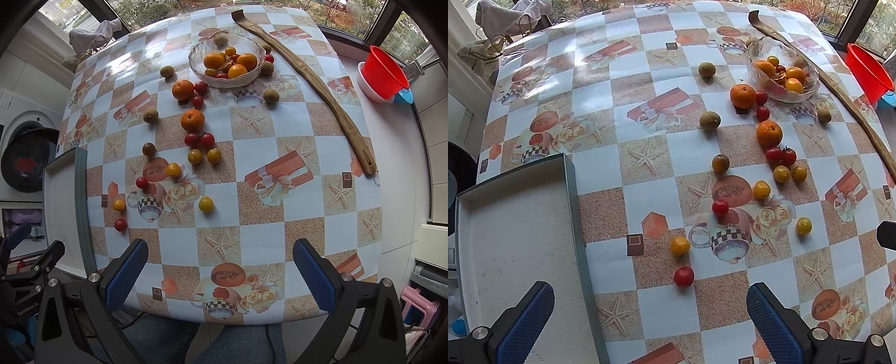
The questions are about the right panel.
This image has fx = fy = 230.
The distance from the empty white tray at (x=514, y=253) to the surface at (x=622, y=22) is 47.7 centimetres.
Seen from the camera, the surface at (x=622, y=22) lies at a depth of 40.9 centimetres.
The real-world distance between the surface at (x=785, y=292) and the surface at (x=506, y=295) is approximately 36.8 centimetres.
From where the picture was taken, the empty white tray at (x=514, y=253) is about 25.1 centimetres away.
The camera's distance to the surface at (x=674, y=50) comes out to 37.6 centimetres.
